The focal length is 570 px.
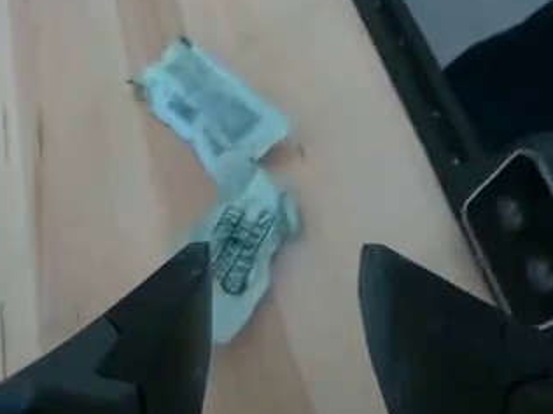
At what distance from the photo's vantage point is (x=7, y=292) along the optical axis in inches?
6.99

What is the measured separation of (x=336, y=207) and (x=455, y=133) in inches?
2.07

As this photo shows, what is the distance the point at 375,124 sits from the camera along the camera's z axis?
20.9 cm

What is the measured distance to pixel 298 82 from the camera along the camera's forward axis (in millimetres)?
215

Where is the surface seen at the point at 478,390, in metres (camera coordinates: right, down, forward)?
(0.023, 0.021, 0.067)

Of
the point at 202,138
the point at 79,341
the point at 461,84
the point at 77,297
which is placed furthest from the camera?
the point at 461,84

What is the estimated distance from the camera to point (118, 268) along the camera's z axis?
0.599 ft

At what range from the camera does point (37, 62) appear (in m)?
0.21

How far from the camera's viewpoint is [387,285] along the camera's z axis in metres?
0.09

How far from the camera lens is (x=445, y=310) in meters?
0.08

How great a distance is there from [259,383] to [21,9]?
17.7 centimetres

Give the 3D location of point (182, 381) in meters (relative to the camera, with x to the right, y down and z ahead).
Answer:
(-0.013, 0.023, 0.077)

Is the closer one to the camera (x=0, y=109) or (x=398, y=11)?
(x=0, y=109)

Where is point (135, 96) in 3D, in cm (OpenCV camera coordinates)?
(-5.4, -4.2, 21.0)

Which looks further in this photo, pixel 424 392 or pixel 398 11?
pixel 398 11

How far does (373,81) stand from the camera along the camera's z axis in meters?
0.22

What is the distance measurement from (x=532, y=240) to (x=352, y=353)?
0.200ft

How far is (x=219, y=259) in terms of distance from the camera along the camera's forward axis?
17.9cm

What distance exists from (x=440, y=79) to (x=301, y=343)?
0.11 metres

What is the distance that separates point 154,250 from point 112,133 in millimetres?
49

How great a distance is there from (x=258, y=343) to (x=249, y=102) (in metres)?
0.08

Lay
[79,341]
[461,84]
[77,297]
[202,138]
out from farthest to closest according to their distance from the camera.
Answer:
1. [461,84]
2. [202,138]
3. [77,297]
4. [79,341]

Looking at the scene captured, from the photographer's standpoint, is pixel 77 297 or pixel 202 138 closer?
pixel 77 297
